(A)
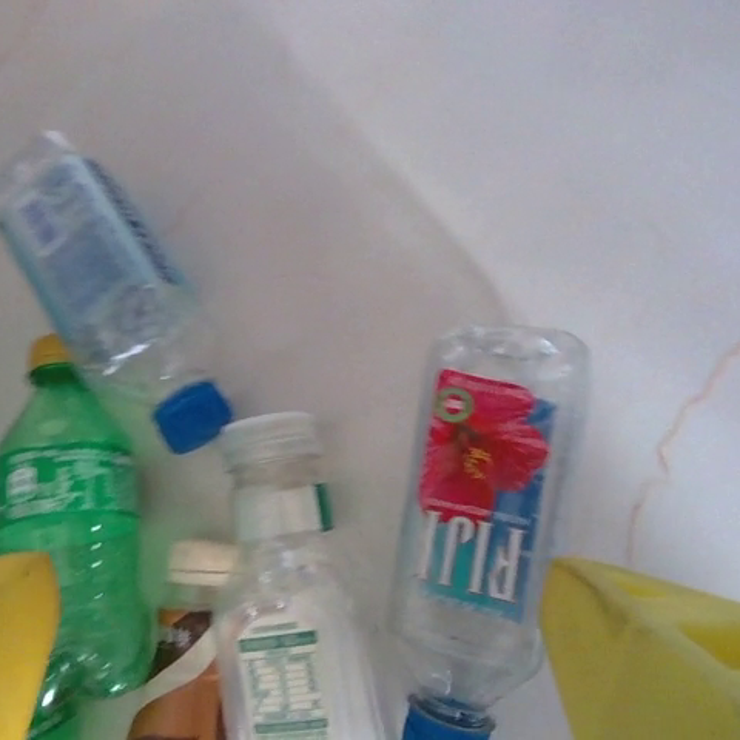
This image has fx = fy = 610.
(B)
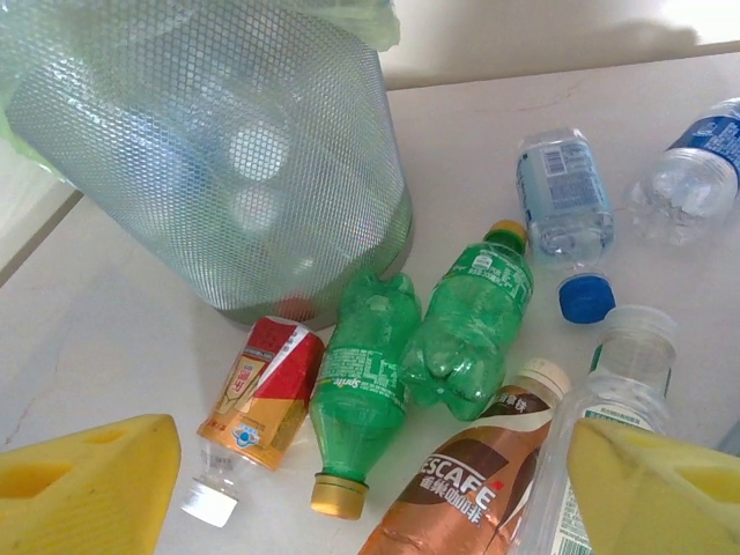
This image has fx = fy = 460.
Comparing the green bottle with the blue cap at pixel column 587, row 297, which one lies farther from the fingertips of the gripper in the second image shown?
The blue cap
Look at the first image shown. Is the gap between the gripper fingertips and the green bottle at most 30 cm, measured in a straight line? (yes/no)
Yes
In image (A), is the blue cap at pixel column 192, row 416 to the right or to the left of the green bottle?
Right
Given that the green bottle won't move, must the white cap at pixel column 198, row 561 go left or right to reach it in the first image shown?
Left
